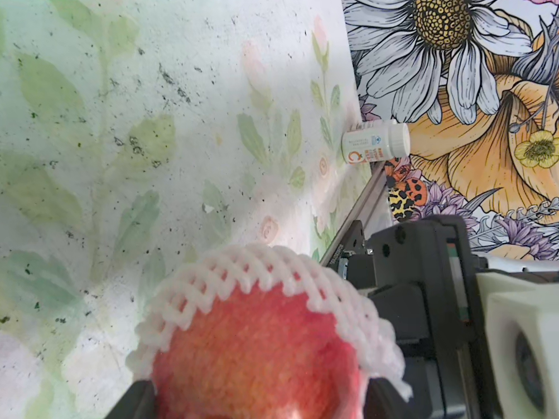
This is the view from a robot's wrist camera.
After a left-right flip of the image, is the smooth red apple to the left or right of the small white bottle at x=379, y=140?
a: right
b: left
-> a
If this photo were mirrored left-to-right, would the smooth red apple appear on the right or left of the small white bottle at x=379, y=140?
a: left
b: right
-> b
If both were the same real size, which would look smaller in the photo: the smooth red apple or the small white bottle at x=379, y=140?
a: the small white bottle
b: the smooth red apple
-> a
